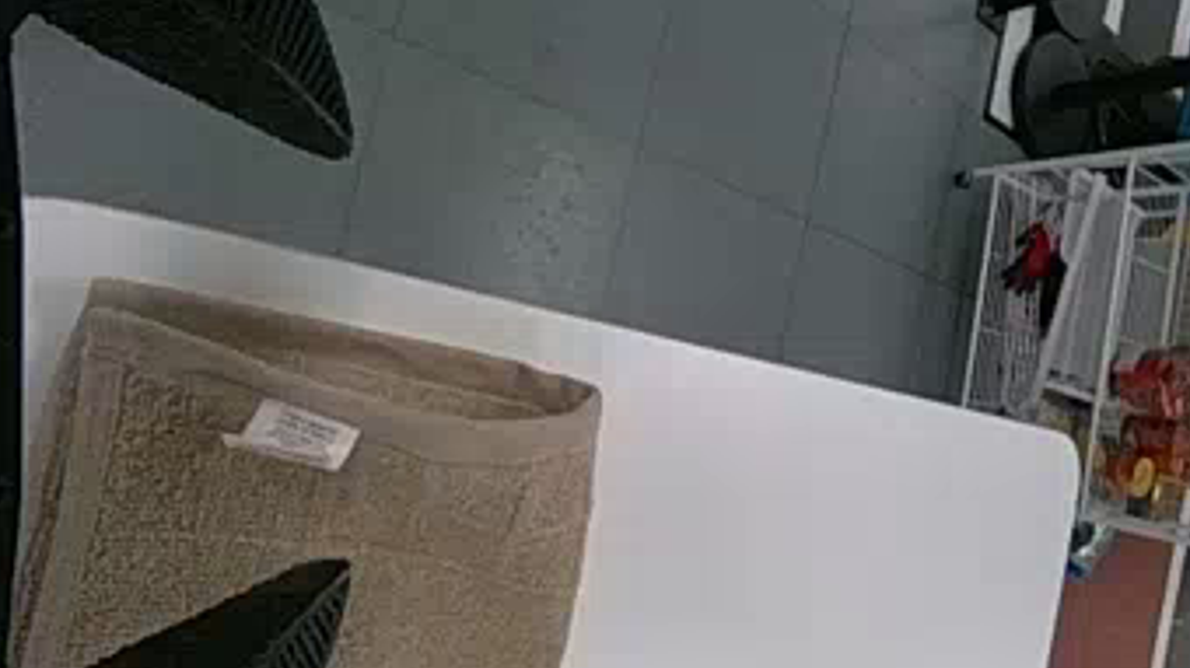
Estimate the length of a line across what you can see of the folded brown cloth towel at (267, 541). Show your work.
Physical size ~ 17.1 cm
Endpoints: (37, 493), (571, 604)
Size in the image = sqrt((571 - 37)**2 + (604 - 493)**2) = 545 px
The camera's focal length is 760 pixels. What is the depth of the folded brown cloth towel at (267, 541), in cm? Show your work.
Depth = focal length * physical size / size in the image = 760 * 17.1 / 545 = 23.8 cm
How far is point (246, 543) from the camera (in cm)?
23.3
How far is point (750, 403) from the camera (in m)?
0.341
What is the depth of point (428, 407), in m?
0.260
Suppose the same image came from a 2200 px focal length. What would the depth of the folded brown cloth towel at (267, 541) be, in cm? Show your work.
Depth = focal length * physical size / size in the image = 2200 * 17.1 / 545 = 69.0 cm
